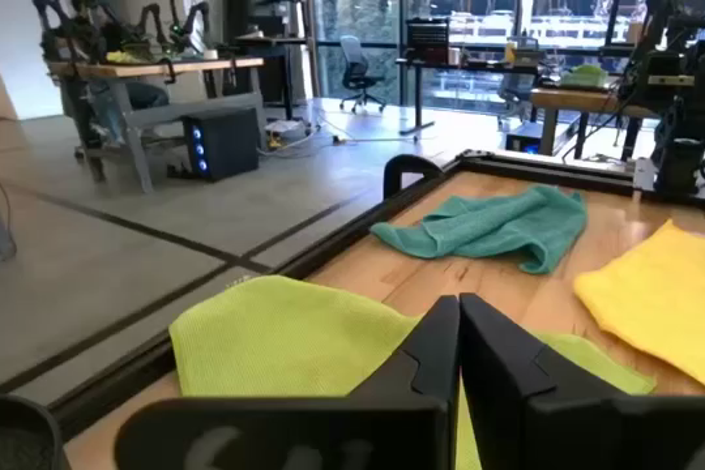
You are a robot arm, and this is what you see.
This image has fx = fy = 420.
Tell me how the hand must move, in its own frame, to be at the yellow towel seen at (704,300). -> Right by 281mm / down by 149mm / forward by 284mm.
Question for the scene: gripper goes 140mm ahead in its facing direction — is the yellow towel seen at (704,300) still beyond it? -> Yes.
